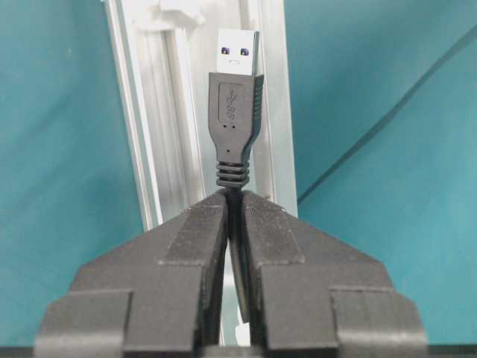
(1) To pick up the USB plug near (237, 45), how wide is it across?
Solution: approx. 12 mm
